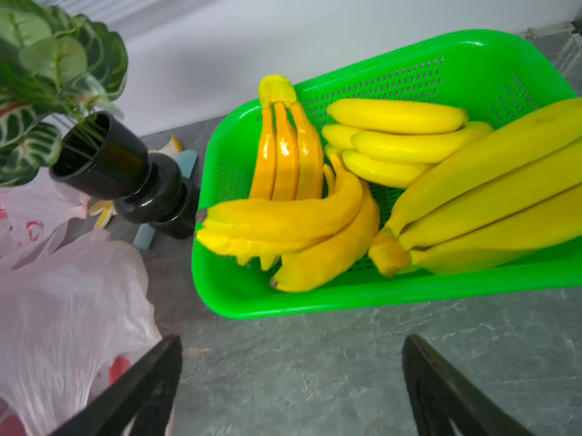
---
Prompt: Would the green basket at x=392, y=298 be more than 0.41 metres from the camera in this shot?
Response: No

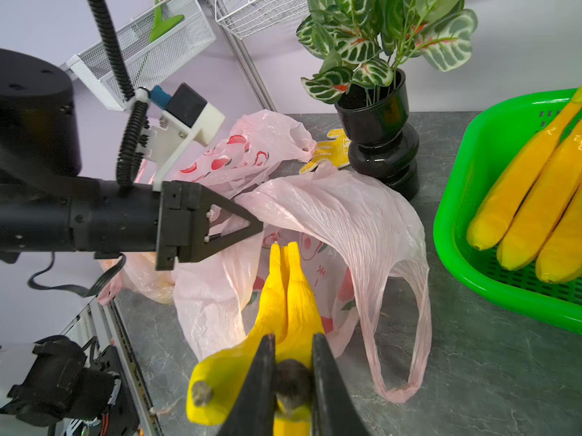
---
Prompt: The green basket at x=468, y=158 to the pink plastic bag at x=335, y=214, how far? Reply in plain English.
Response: The estimated distance from the pink plastic bag at x=335, y=214 to the green basket at x=468, y=158 is 0.193 metres.

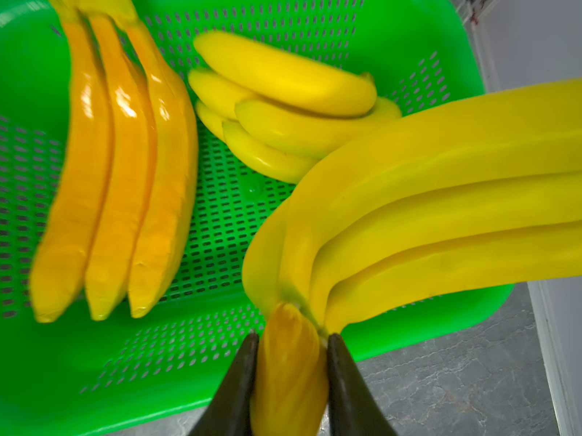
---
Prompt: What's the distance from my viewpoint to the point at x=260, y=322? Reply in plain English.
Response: The distance from the camera to the point at x=260, y=322 comes out to 0.198 metres.

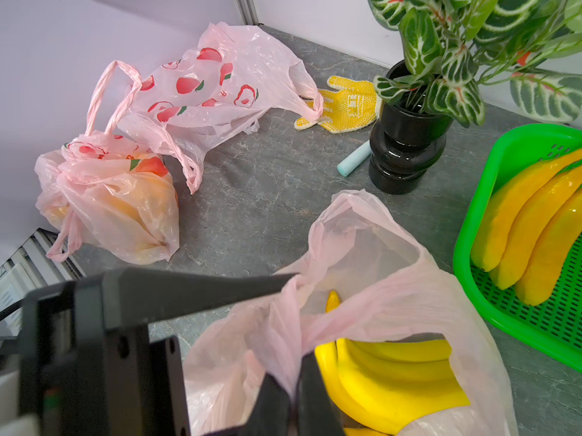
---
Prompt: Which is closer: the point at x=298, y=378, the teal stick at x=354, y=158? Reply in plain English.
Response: Weighing the point at x=298, y=378 against the teal stick at x=354, y=158 for camera distance, the nearer is the point at x=298, y=378.

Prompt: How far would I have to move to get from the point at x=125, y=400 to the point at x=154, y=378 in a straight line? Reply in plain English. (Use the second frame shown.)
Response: The point at x=154, y=378 lies at a distance from the point at x=125, y=400 of about 0.051 metres.

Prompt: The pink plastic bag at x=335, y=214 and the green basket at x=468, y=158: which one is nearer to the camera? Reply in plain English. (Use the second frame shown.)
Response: Comparing how far the pink plastic bag at x=335, y=214 and the green basket at x=468, y=158 are from the camera, the nearer is the pink plastic bag.

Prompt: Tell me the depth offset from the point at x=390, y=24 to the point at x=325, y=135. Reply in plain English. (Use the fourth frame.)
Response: The extra depth of the point at x=325, y=135 over the point at x=390, y=24 is 0.260 metres.

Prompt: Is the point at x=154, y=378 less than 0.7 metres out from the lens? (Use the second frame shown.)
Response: Yes

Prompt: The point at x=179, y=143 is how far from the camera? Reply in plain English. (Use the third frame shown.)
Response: From the lens, the point at x=179, y=143 is about 0.212 metres away.

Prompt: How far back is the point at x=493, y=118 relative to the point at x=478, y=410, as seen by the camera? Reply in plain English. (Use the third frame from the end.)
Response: The point at x=493, y=118 sits deeper in the scene than the point at x=478, y=410, by 0.078 metres.

